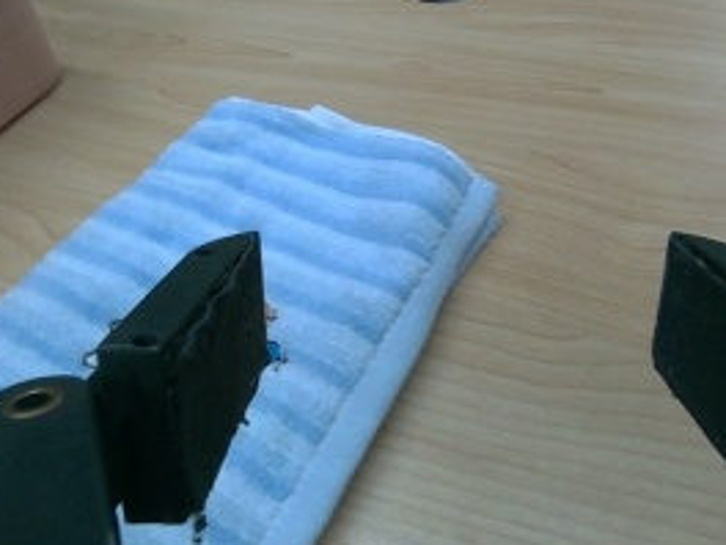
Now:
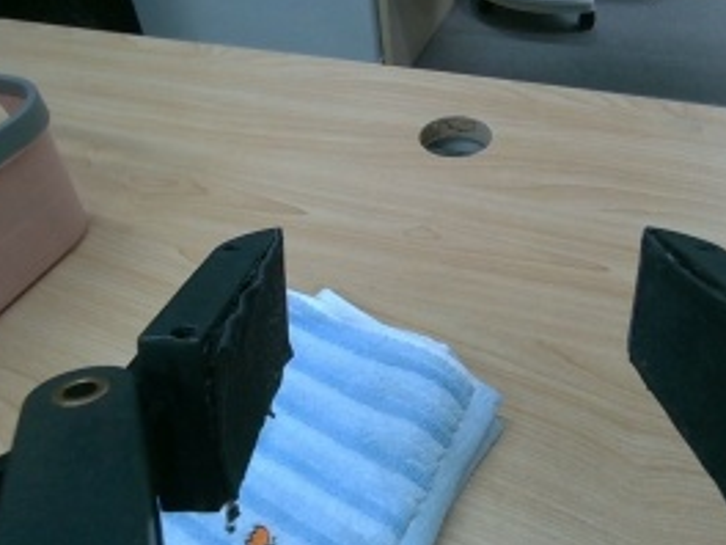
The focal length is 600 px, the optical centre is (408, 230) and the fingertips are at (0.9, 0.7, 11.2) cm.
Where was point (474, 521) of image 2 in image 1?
[476, 300]
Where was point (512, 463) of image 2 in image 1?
[512, 252]
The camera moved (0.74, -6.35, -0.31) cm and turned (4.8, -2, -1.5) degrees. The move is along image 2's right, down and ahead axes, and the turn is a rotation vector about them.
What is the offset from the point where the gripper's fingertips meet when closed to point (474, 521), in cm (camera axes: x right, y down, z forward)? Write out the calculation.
Match in image 1: (476, 300)
Lens distortion: small
Corrected for the turn = (476, 300) rotated by (-4.8, 2, 1.5) degrees = (496, 354)
Shift in y = 354 − 521 = -167 px
Pixels from centre = 354 − 230 = 124 px
Depth = (focal length × move down − pixels from centre × move ahead) / shift = (600 × (-6.35) − 124 × (-0.31)) / (-167) = (-3810 − (-38.44)) / (-167) = -3771.56 / (-167) = 22.6 cm
Right of the camera = (x − centre x) × depth / focal length = (474 − 408) × 22.6 / 600 = 2.5 cm
Down from the camera = (y − centre y) × depth / focal length = (521 − 230) × 22.6 / 600 = 11.0 cm
From the fingertips = (right, down, depth) − fingertips = (2.5, 11.0, 22.6) − (0.9, 0.7, 11.2) = (1.6, 10.3, 11.4) cm
Is that point where the fingertips would close? no
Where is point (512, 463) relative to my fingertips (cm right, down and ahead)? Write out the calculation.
Match in image 1: (512, 252)
Lens distortion: small
Corrected for the turn = (512, 252) rotated by (-4.8, 2, 1.5) degrees = (533, 306)
Shift in y = 306 − 463 = -157 px
Pixels from centre = 306 − 230 = 76 px
Depth = (focal length × move down − pixels from centre × move ahead) / shift = (600 × (-6.35) − 76 × (-0.31)) / (-157) = (-3810 − (-23.56)) / (-157) = -3786.44 / (-157) = 24.1 cm
Right of the camera = (x − centre x) × depth / focal length = (512 − 408) × 24.1 / 600 = 4.2 cm
Down from the camera = (y − centre y) × depth / focal length = (463 − 230) × 24.1 / 600 = 9.4 cm
From the fingertips = (right, down, depth) − fingertips = (4.2, 9.4, 24.1) − (0.9, 0.7, 11.2) = (3.3, 8.7, 12.9) cm
Is that point where the fingertips would close? no
